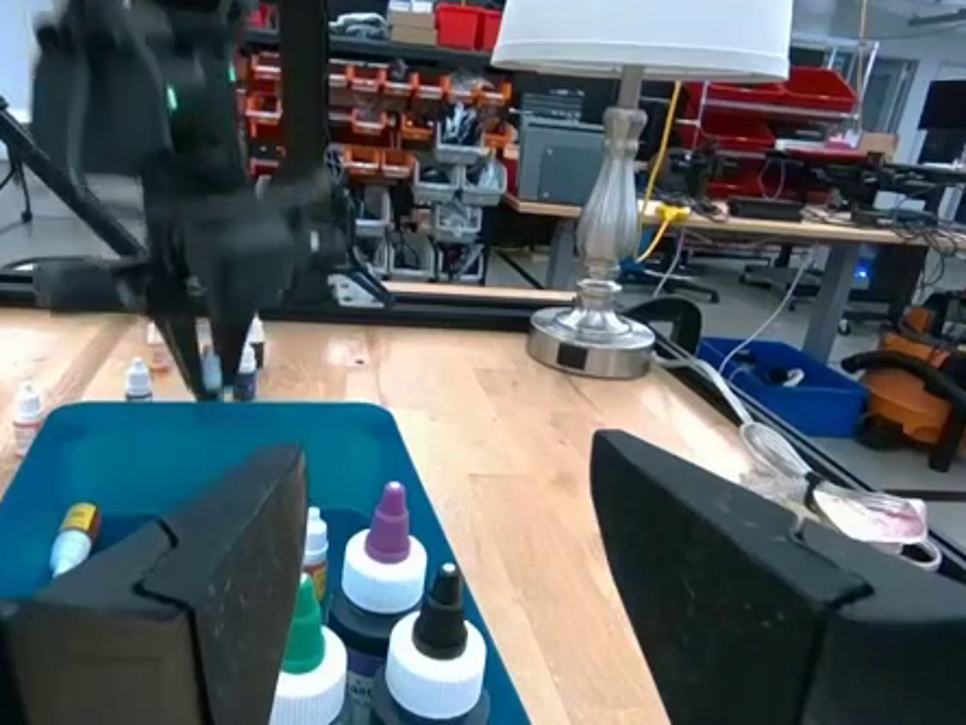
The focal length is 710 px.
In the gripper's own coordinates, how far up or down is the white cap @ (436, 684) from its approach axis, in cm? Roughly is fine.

Move the gripper 10 cm down.

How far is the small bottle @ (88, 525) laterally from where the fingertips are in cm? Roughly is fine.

For the small bottle @ (88, 525): 16 cm left.

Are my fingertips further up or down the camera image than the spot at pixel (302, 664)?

In the camera image, the fingertips appear further up.

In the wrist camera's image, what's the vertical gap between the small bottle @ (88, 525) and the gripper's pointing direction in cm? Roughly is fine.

16 cm down in the wrist view.

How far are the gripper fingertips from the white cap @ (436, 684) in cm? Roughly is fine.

11 cm in a straight line.

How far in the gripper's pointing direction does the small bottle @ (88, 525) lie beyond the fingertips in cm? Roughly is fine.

21 cm in the pointing direction.

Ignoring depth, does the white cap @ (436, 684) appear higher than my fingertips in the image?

No.

